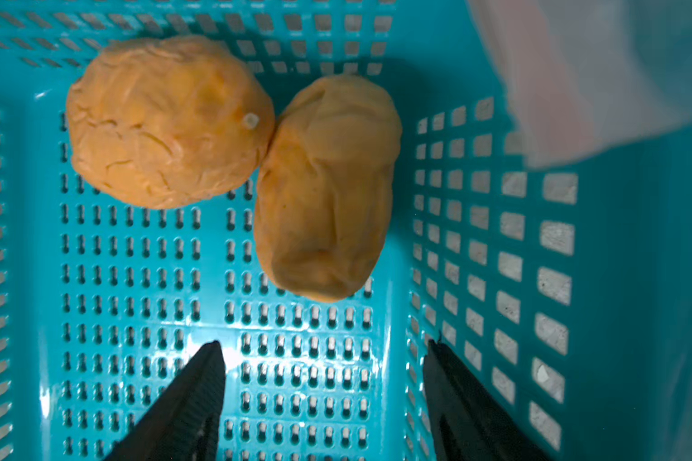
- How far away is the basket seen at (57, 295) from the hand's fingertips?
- About 16.9 centimetres straight-line.
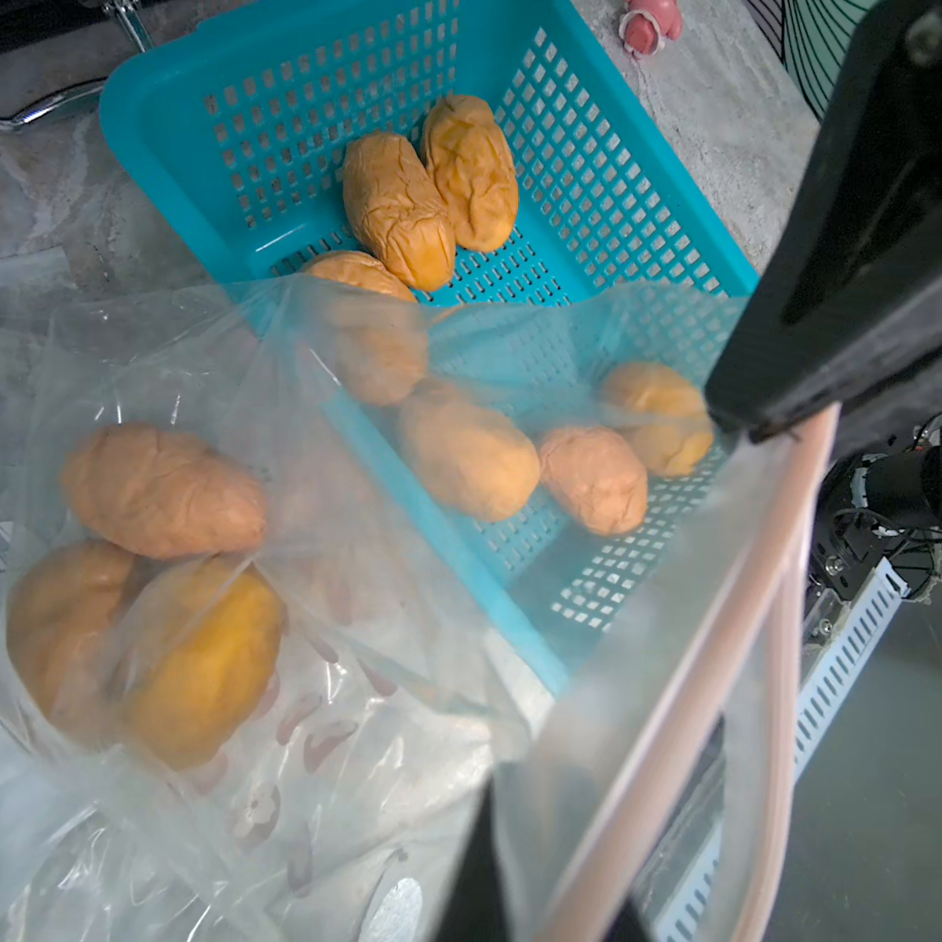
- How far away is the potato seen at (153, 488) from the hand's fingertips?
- About 23.4 centimetres straight-line.
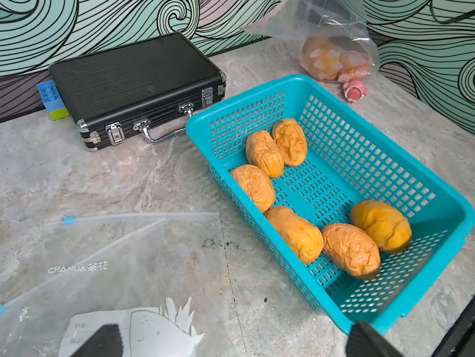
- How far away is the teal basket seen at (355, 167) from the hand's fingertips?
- About 42.3 centimetres straight-line.
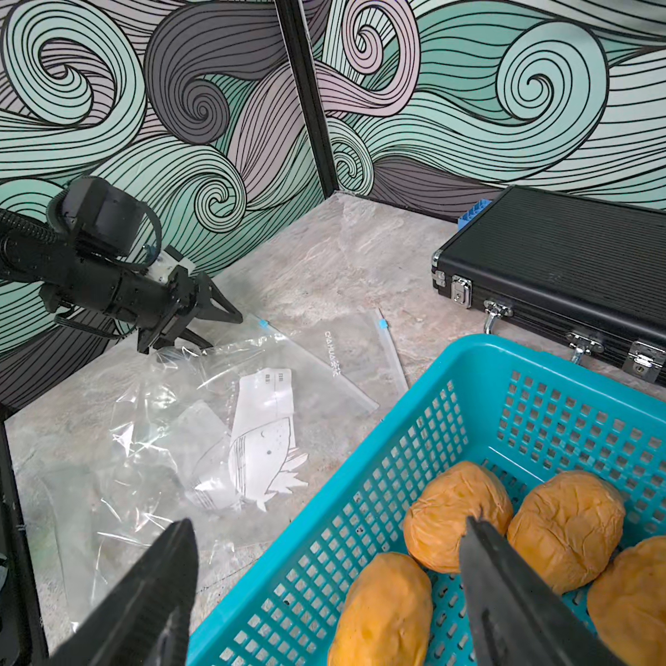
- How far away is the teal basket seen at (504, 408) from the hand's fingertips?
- About 28.9 centimetres straight-line.
